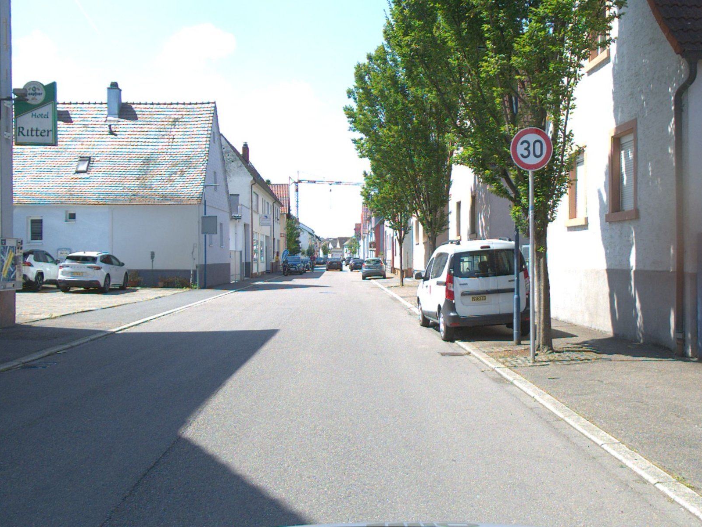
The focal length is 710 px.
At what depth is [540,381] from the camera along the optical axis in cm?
841

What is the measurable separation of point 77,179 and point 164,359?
27.4 m

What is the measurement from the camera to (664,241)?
1092cm

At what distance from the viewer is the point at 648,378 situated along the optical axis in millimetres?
8400

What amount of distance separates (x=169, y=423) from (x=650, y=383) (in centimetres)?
537

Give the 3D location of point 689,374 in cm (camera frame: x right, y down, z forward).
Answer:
(418, 131, 857)

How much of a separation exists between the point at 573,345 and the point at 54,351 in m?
8.69

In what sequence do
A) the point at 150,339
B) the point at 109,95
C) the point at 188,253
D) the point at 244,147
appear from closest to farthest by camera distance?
the point at 150,339, the point at 188,253, the point at 109,95, the point at 244,147

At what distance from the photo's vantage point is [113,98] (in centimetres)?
3824

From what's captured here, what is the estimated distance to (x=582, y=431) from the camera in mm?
6364

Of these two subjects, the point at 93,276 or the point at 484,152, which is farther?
the point at 93,276

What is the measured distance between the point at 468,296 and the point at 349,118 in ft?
42.2

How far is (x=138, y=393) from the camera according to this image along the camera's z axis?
8.31 meters

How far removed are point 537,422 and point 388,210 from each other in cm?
3122

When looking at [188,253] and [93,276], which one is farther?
[188,253]

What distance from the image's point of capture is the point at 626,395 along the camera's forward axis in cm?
742

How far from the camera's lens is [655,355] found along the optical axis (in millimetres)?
10040

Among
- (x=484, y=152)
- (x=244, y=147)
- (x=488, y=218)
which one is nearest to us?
(x=484, y=152)

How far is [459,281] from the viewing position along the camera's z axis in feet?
42.4

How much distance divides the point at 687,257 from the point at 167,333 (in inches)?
396

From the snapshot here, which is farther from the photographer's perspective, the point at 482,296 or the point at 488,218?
the point at 488,218

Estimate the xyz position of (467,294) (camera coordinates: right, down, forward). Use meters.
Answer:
(2.14, 0.53, 12.89)

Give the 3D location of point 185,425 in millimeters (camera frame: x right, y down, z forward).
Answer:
(-1523, 1429, 6638)
